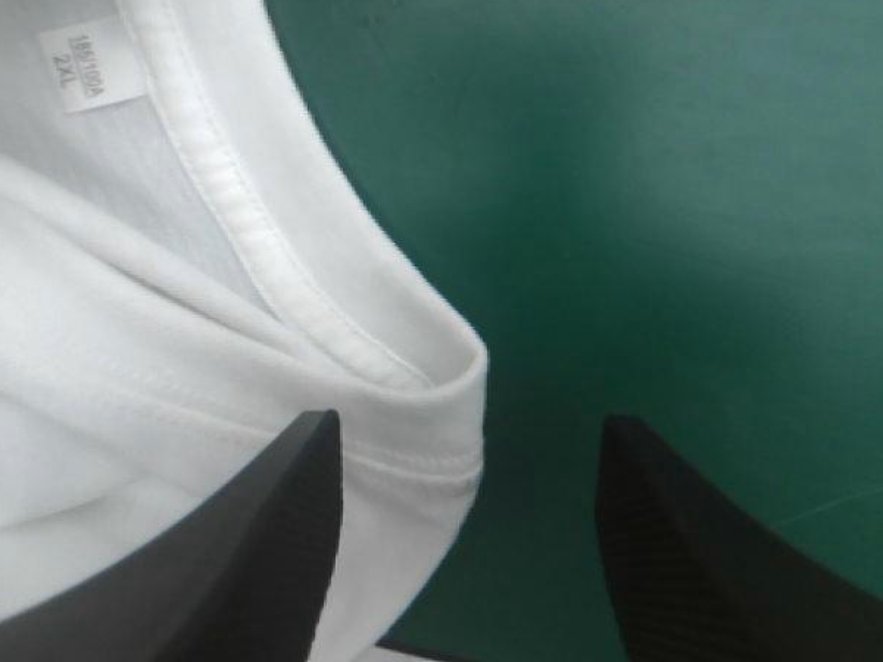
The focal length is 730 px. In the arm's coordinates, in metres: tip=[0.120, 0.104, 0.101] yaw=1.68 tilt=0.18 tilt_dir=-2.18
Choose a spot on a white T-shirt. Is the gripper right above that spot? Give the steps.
White T-shirt: at (200, 287)
Where the gripper would land: (482, 417)
Offset right in the image ≈ -0.052 m
Offset up in the image ≈ 0.025 m
Image right, in the arm's axes = (cos(yaw), sin(yaw)) = (cos(1.68), sin(1.68)) = (-0.109, 0.994)
Image up, in the arm's axes = (-sin(yaw), cos(yaw)) = (-0.994, -0.109)
Move = offset right × image right + offset up × image up = -0.052 × (-0.109, 0.994) + 0.025 × (-0.994, -0.109) = (-0.019, -0.054) m
Goal = tip + move = (0.120, 0.104) + (-0.019, -0.054) = (0.101, 0.050) m
Distance to move = √((-0.019)² + (-0.054)²) = 0.057 m
Lined up (within 0.02 m)? 0.057 ≥ 0.02, so no
